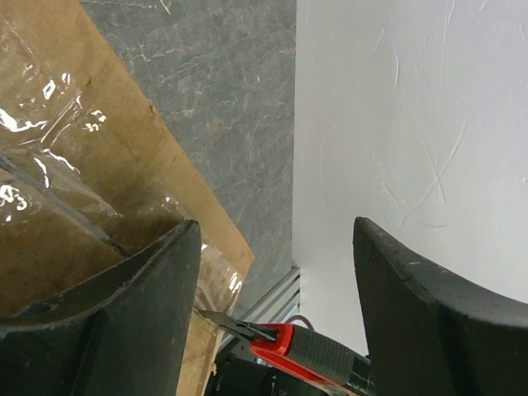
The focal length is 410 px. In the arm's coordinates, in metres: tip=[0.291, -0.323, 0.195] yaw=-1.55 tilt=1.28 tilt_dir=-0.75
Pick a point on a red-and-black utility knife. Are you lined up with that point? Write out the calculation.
Red-and-black utility knife: at (296, 349)
Going straight down, the gripper lands at: (205, 221)
Offset right in the picture ≈ 0.014 m
Offset up in the picture ≈ -0.053 m
Picture right, in the arm's axes = (cos(yaw), sin(yaw)) = (cos(-1.55), sin(-1.55)) = (0.021, -1.000)
Picture up, in the arm's axes = (-sin(yaw), cos(yaw)) = (1.000, 0.021)
Move = offset right * picture right + offset up * picture up = 0.014 * (0.021, -1.000) + (-0.053) * (1.000, 0.021) = (-0.053, -0.015) m
Goal = tip + move = (0.291, -0.323) + (-0.053, -0.015) = (0.238, -0.338) m
Length of the move = sqrt((-0.053)^2 + (-0.015)^2) = 0.055 m
Lined up (within 0.02 m)? 0.055 >= 0.02, so no
